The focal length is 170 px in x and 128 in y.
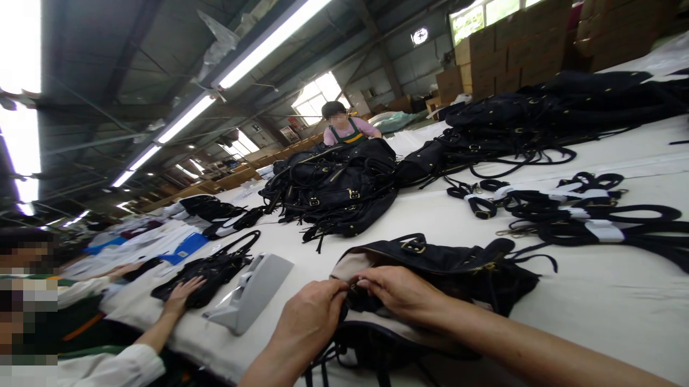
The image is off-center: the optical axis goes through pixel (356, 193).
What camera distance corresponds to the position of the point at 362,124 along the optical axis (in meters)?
1.525

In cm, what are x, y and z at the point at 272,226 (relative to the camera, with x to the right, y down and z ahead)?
(-43.8, 22.6, 87.6)

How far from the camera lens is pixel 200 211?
1146 millimetres

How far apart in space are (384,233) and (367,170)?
0.333 metres

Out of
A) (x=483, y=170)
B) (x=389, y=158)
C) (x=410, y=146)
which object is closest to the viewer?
(x=483, y=170)

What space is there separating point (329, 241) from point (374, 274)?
1.175 ft

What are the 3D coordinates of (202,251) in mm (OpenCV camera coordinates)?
(-882, 445, 964)

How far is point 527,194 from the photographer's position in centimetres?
39.5

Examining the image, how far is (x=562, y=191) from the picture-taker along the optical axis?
369 millimetres

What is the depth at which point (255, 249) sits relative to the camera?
0.715m

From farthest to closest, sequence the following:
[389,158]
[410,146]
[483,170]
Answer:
1. [410,146]
2. [389,158]
3. [483,170]

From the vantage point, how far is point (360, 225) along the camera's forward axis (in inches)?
20.33

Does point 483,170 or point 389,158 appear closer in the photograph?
point 483,170

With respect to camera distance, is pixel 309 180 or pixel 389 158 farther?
pixel 389 158

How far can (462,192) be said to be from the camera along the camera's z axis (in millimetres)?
518

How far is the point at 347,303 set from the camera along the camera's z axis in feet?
0.973

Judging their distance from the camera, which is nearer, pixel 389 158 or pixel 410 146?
pixel 389 158

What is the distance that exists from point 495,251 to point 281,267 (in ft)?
1.771

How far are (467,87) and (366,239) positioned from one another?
4612 mm

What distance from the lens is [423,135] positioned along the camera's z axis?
124.4 centimetres

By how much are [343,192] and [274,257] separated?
353 mm

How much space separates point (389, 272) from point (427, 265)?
0.210 ft

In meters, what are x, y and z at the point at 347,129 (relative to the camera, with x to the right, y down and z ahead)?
(-0.079, -0.754, 1.497)
